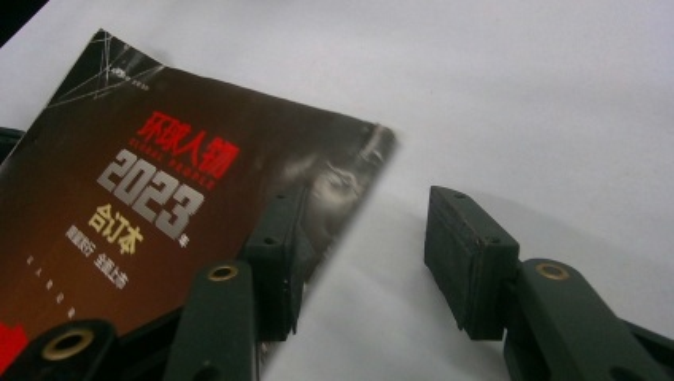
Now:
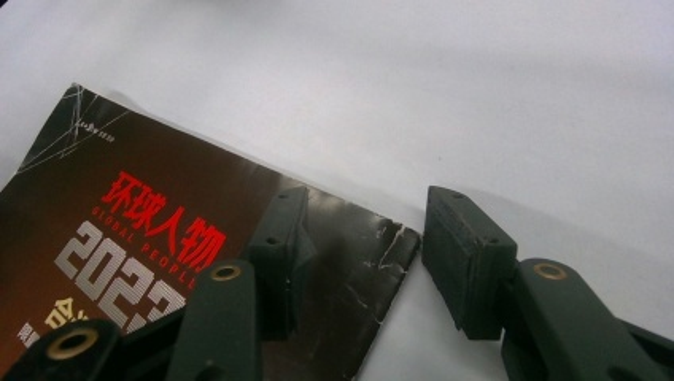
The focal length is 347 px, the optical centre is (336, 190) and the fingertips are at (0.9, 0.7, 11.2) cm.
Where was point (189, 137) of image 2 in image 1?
[214, 81]
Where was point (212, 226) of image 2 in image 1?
[228, 142]
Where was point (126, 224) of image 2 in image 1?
[157, 148]
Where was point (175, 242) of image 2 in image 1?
[197, 156]
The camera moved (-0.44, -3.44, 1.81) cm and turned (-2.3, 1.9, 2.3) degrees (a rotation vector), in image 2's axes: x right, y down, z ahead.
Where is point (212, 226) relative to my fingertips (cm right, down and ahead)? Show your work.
Same point in image 1: (228, 142)
Lens distortion: small
Corrected for the turn = (228, 142) rotated by (2.3, -1.9, -2.3) degrees = (212, 132)
Disparity in y = 132 − 226 = -94 px
Pixels from centre = 132 − 190 = -58 px
Depth = (focal length × move down − pixels from centre × move ahead) ÷ disparity = (347 × (-3.44) − (-58) × 1.81) ÷ (-94) = (-1193.68 − (-104.98)) ÷ (-94) = -1088.7 ÷ (-94) = 11.6 cm
Right of the camera = (x − centre x) × depth ÷ focal length = (212 − 336) × 11.6 ÷ 347 = -4.1 cm
Down from the camera = (y − centre y) × depth ÷ focal length = (226 − 190) × 11.6 ÷ 347 = 1.2 cm
From the fingertips = (right, down, depth) − fingertips = (-4.1, 1.2, 11.6) − (0.9, 0.7, 11.2) = (-5.0, 0.5, 0.4) cm
Between the fingers? no
